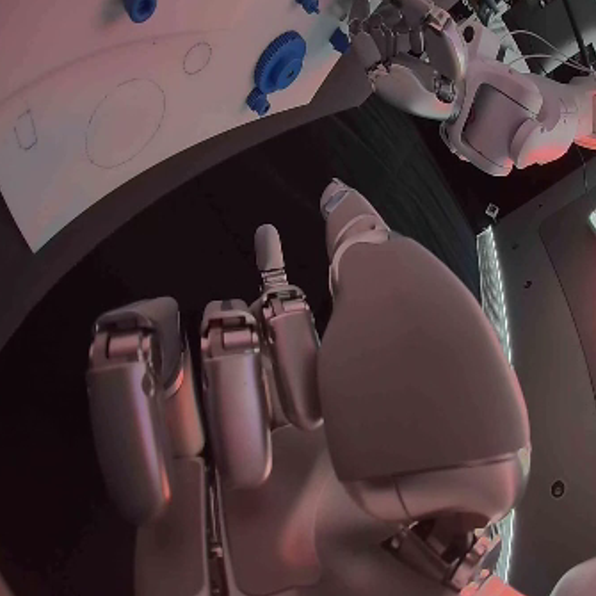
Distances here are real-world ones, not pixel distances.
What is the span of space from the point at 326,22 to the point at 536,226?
2617 millimetres

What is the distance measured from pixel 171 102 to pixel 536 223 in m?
2.81

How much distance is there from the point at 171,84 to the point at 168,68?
1.4 cm

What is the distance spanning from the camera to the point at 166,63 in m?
0.12

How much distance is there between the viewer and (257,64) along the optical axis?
0.614 ft

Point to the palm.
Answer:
(399, 383)

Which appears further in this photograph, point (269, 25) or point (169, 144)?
point (169, 144)

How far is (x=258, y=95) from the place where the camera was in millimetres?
220

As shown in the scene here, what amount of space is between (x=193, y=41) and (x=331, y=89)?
1.195 ft

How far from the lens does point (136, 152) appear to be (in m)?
0.16

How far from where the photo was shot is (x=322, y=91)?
0.38 meters

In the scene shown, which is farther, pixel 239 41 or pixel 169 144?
pixel 169 144

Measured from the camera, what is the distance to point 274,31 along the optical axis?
16.3cm

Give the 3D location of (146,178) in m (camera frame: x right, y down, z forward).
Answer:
(-0.162, -0.095, 0.215)

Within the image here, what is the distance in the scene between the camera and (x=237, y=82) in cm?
19.2

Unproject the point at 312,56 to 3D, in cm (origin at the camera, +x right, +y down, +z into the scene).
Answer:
(0.9, -24.1, 23.8)

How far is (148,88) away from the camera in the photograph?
0.12 m
